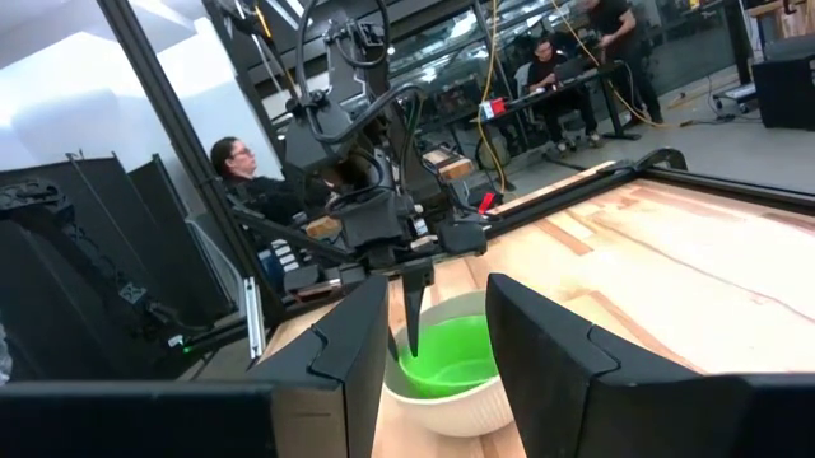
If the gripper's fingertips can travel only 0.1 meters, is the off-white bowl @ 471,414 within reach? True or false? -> false
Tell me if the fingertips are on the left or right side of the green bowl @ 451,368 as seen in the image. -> left
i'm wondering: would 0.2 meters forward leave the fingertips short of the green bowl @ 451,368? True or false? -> true
